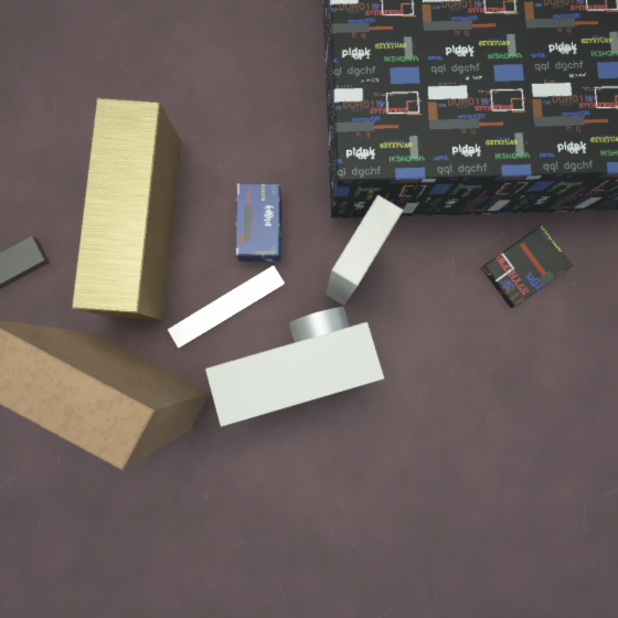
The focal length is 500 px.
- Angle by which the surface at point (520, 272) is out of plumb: 90°
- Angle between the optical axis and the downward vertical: 6°
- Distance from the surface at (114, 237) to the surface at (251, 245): 3.5 inches
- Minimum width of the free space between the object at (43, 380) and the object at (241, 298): 0.7 inches
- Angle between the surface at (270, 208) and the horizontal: 0°
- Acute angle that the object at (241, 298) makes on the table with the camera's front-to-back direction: 54°
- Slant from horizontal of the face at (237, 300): 0°
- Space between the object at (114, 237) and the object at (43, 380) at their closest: 0.5 inches
